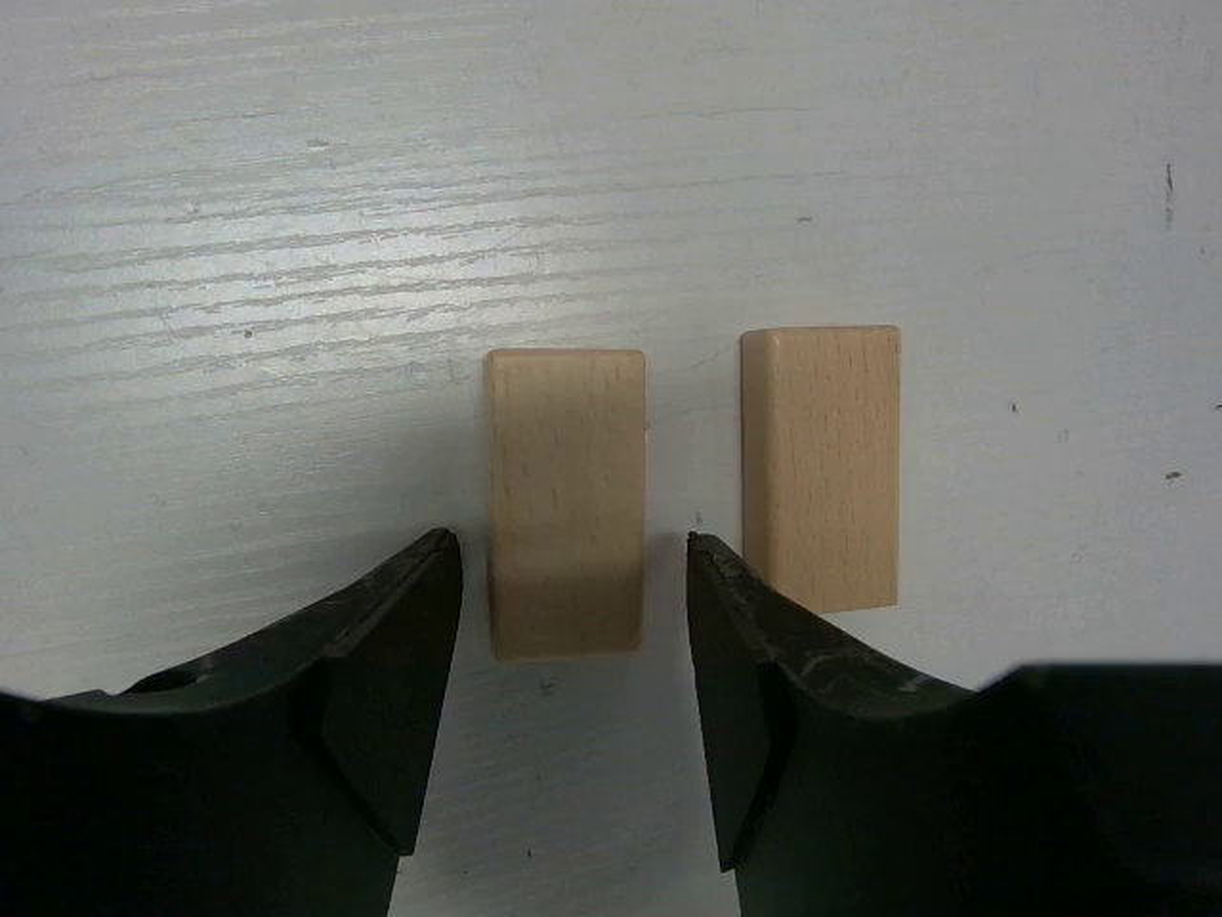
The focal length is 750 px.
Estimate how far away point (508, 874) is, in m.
0.162
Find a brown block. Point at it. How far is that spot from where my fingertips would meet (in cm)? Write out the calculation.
Where the fingertips would meet: at (569, 550), depth ~ 14.9 cm
Brown block: at (821, 386), depth ~ 14.9 cm
Ahead = object depth - fingertip depth = 14.9 - 14.9 = 0.0 cm
Right of the fingertips ~ 5.0 cm
Down from the fingertips ~ -3.2 cm
Straight-line distance = sqrt(ahead**2 + right**2 + down**2) = sqrt(0.0**2 + 5.0**2 + (-3.2)**2) = 5.9 cm
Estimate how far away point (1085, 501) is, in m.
0.183
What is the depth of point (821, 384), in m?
0.149
